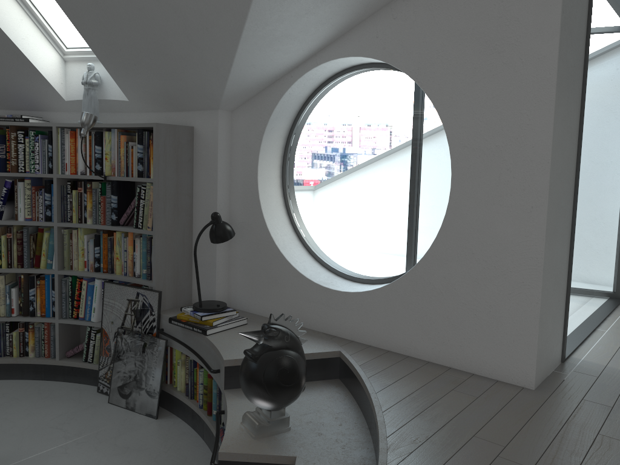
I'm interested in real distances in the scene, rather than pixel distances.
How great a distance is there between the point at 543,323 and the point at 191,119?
2783 mm

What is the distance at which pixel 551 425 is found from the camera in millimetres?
2333

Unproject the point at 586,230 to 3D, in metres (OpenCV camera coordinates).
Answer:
(12.62, 0.64, 24.51)

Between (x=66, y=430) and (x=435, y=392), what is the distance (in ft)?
8.04

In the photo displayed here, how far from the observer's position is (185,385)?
371 cm

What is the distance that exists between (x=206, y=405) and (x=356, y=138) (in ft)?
103

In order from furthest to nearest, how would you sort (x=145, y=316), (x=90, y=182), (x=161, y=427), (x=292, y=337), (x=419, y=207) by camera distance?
(x=419, y=207) > (x=90, y=182) > (x=145, y=316) > (x=161, y=427) > (x=292, y=337)

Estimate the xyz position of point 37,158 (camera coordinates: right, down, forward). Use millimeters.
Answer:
(-2107, -450, 4155)

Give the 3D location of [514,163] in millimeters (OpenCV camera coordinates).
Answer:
(1035, -269, 2711)

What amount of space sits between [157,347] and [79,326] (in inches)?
46.4

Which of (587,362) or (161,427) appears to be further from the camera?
(161,427)

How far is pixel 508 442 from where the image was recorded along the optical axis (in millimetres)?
2177

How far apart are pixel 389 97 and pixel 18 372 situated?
3161cm

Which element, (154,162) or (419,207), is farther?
(419,207)

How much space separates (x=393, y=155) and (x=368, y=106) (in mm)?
11383

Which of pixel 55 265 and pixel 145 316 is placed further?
pixel 55 265

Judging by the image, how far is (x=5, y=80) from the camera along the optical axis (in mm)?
4129

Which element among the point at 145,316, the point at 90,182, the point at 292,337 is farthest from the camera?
the point at 90,182

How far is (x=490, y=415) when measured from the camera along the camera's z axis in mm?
2420

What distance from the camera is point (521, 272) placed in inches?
107

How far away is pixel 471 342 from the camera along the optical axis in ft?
9.53

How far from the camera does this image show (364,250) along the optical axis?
23.6 metres

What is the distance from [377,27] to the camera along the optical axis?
3.16 m
